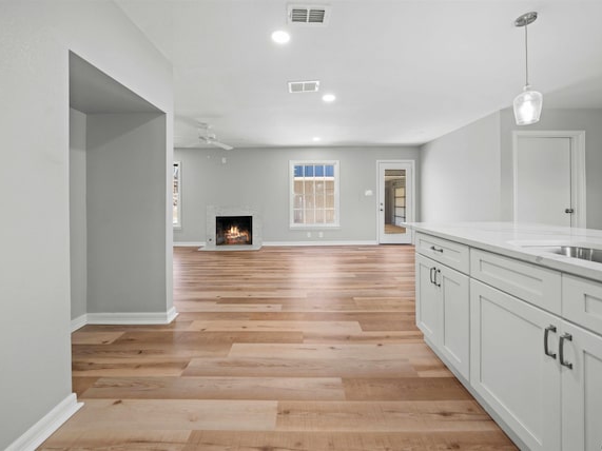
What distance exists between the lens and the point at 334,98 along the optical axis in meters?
4.28

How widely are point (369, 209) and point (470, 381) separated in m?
6.58

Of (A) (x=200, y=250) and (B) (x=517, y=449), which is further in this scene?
(A) (x=200, y=250)

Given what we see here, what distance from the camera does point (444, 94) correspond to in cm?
417

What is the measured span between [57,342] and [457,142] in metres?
6.53

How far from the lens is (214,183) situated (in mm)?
8021

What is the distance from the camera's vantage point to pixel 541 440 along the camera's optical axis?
1170 mm

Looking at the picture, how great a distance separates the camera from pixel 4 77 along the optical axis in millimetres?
1278

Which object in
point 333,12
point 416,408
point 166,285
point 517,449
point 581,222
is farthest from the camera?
point 581,222

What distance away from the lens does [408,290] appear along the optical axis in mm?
3893

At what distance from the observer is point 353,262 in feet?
18.9

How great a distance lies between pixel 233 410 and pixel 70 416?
0.79 metres

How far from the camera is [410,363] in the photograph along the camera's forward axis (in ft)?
6.97

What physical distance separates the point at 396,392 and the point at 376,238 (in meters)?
6.53

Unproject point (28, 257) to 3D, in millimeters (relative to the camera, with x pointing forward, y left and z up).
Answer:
(1398, 1149, -136)

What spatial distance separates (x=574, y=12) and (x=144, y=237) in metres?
3.73

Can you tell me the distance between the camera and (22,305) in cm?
136

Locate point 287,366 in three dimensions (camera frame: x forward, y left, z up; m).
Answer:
(2.09, 0.09, -0.89)

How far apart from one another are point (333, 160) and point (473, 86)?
433 cm

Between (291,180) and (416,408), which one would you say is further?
(291,180)

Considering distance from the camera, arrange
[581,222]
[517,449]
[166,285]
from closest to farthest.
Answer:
1. [517,449]
2. [166,285]
3. [581,222]

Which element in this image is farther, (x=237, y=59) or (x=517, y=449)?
(x=237, y=59)

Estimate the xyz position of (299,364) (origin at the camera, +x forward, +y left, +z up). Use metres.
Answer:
(2.12, 0.01, -0.88)
